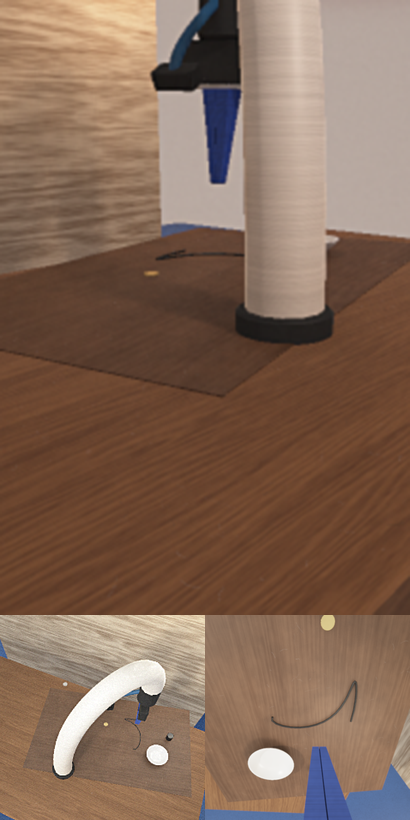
**Question:** What distance is the point at (343, 711) from the camera at? Give it in centimetres.
**Answer:** 25.7 cm

**Question:** Please give distance of the bowl at (271, 763) from the coin at (327, 622). Give it in centimetres.
**Answer:** 28.1 cm

**Question:** Tell me the distance from the viewpoint to the point at (336, 753). Give it in centimetres.
**Answer:** 30.9 cm

